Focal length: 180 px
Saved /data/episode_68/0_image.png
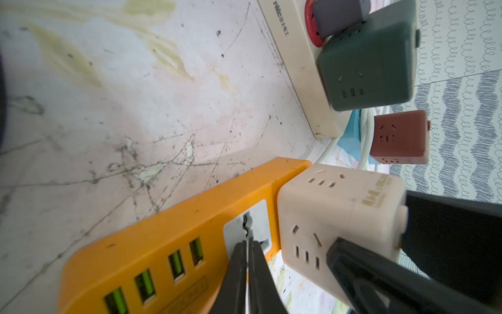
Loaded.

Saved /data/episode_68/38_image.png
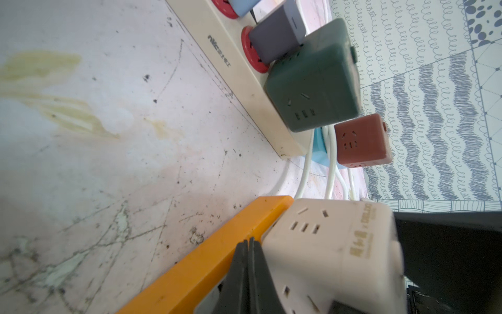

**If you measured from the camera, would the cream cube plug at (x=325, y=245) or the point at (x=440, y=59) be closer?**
the cream cube plug at (x=325, y=245)

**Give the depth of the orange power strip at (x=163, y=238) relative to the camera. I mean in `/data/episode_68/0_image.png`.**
7.6 cm

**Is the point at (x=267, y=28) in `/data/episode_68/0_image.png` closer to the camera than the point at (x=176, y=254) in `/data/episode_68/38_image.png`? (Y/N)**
N

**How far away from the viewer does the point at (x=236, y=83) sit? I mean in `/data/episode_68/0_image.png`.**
13.4 cm

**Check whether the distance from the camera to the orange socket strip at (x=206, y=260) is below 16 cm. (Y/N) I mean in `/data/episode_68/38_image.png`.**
Y

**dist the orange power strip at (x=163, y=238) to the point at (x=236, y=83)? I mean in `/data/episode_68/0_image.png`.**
10.7 cm

